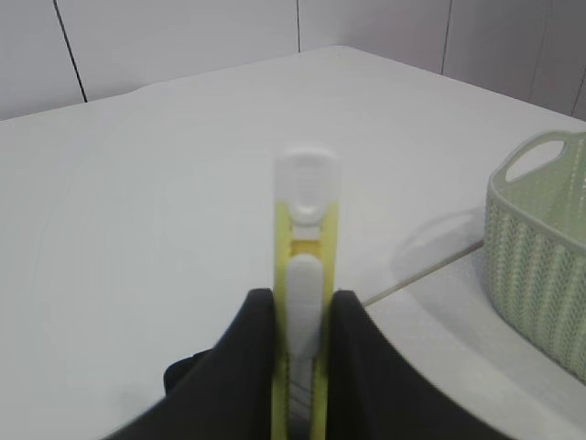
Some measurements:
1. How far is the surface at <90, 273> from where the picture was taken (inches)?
Maybe 14.2 in.
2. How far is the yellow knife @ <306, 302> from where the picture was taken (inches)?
Maybe 4.1 in.
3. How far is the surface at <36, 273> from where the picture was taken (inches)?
Maybe 14.3 in.
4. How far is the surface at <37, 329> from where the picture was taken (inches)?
Maybe 12.3 in.
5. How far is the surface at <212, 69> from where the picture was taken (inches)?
Maybe 31.7 in.
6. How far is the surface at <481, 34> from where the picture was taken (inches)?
Maybe 44.7 in.
